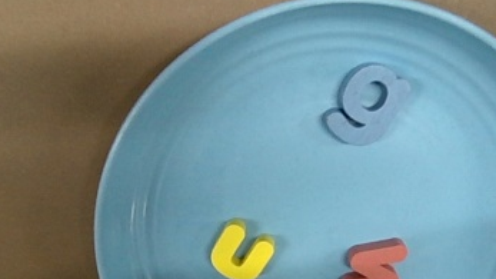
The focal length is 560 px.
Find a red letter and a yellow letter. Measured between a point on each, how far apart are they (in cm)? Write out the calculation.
Red letter: at (373, 273), depth ≈ 24.4 cm
Yellow letter: at (229, 255), depth ≈ 23.8 cm
Difference across the image ≈ 6.3 cm
Depth difference = 24.4 - 23.8 = 0.6 cm
Straight-line distance = √(difference across the image² + depth difference²) = √(6.3² + 0.6²) = 6.3 cm
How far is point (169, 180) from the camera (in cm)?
23.0
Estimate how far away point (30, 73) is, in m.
0.218
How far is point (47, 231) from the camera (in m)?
0.243
